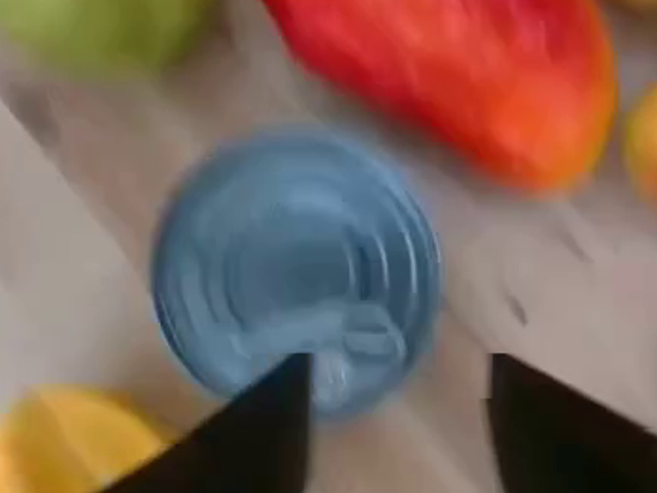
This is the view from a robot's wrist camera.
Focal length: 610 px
- additional distance the surface at (19, 356) beyond the surface at (297, 210): 5.5 centimeters
- the surface at (489, 12) depth (from camera): 14.7 centimeters
- depth at the surface at (403, 429): 20.6 centimeters
- closer to viewer the surface at (476, 118) vs the surface at (427, 153): the surface at (476, 118)
- viewer distance to the surface at (395, 284): 17.0 centimeters
- spatial distance the surface at (427, 153) to the surface at (489, 12): 5.9 centimeters
